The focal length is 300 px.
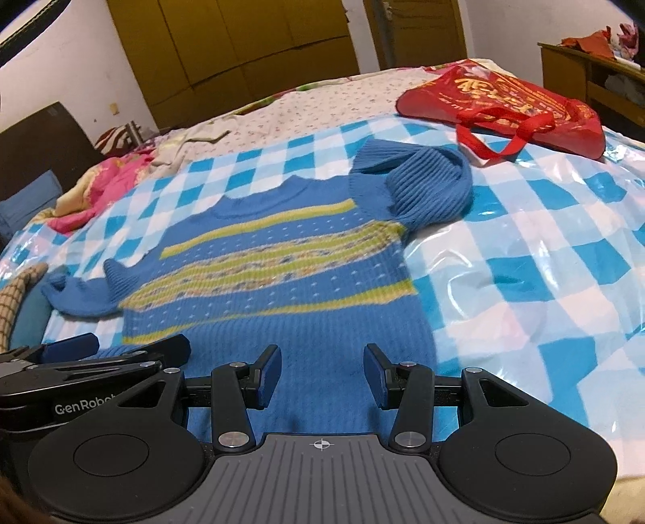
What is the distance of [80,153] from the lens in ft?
3.375

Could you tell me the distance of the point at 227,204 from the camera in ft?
1.404

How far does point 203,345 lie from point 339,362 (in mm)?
109

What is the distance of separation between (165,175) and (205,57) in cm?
175.7

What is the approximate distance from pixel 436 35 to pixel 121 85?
2.634 m

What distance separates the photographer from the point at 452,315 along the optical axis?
225 millimetres

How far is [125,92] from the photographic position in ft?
5.036

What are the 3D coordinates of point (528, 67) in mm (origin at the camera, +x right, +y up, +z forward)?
(1483, 1539, 1387)

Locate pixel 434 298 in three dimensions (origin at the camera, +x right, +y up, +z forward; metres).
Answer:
(0.092, -0.016, 0.240)

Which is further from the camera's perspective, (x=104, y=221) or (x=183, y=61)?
(x=183, y=61)

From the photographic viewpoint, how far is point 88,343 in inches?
7.01

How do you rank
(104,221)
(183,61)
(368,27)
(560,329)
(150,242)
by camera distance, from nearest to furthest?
(560,329)
(150,242)
(104,221)
(183,61)
(368,27)

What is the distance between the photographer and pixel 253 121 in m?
0.704

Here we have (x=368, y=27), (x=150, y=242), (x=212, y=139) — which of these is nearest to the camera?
(x=150, y=242)

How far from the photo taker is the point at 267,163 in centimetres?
52.4

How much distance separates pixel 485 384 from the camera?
79 millimetres

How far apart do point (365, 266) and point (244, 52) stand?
219.4cm

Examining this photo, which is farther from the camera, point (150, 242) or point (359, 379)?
point (150, 242)

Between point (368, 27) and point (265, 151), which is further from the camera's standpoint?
point (368, 27)

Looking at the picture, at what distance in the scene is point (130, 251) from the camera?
45.0cm

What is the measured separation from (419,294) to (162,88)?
249.8 cm

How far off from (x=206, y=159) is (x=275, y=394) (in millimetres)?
575

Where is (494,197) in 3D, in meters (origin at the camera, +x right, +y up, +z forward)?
(0.194, 0.094, 0.294)
